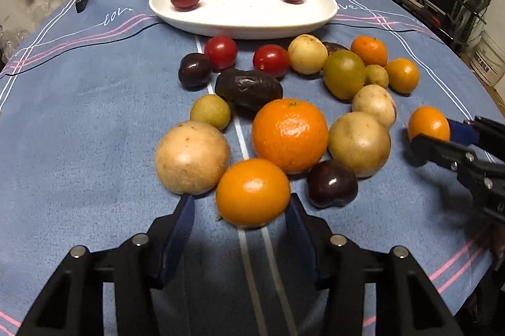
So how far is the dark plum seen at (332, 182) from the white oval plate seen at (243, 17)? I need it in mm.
My estimate is 229 millimeters.
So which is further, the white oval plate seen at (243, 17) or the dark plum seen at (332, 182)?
The white oval plate lies farther out.
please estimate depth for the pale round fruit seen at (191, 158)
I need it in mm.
The pale round fruit seen at (191, 158) sits about 111 millimeters away.
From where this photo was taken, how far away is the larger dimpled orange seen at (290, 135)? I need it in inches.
I'd estimate 4.4 inches.
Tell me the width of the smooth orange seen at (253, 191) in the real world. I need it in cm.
Around 3.7 centimeters, I'd say.
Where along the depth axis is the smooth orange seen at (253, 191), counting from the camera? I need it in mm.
About 100 millimeters.
